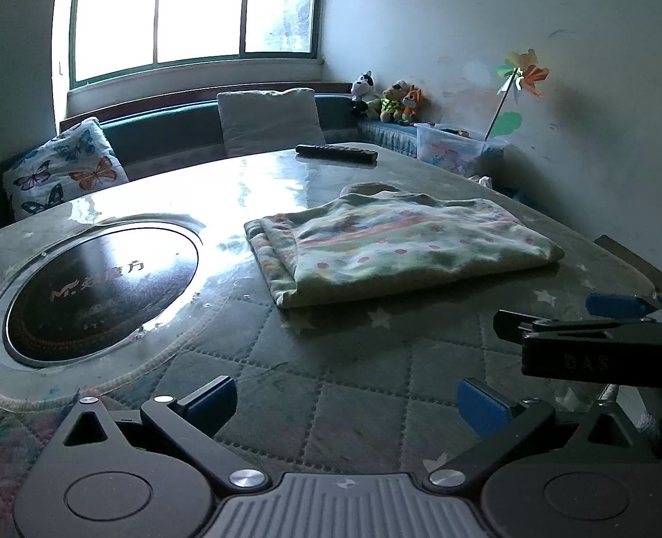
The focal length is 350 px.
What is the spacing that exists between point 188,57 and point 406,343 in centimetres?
292.5

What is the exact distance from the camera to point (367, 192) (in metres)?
0.450

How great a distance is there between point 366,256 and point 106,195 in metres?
0.504

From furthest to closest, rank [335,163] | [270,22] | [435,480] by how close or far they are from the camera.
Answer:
[270,22] > [335,163] > [435,480]

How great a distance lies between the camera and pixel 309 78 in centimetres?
272.6

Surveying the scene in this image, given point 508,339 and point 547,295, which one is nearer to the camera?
point 508,339

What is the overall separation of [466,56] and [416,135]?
590 mm

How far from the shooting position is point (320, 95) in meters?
2.112

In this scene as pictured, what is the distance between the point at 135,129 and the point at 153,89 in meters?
0.820

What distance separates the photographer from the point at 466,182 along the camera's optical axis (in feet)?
1.957

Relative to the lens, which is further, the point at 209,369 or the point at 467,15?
the point at 467,15

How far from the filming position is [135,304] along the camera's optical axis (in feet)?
0.863

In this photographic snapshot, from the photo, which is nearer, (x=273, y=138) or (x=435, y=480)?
(x=435, y=480)

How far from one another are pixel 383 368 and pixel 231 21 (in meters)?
3.067

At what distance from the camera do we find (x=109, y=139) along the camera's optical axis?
150.2 centimetres

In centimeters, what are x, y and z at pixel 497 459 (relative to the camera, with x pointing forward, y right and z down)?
(6.0, 3.6, 4.1)

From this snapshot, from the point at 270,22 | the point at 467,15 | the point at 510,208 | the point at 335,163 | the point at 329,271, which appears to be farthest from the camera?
the point at 270,22

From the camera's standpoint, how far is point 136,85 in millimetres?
1994

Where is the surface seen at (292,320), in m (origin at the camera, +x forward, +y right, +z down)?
(0.252, -0.028, 0.038)

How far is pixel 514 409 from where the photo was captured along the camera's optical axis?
8.7 cm

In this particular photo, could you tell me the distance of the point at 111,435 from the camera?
0.213 feet

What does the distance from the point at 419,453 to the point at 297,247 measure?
8.04 inches

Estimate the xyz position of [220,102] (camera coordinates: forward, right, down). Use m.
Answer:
(1.729, -0.636, -0.957)
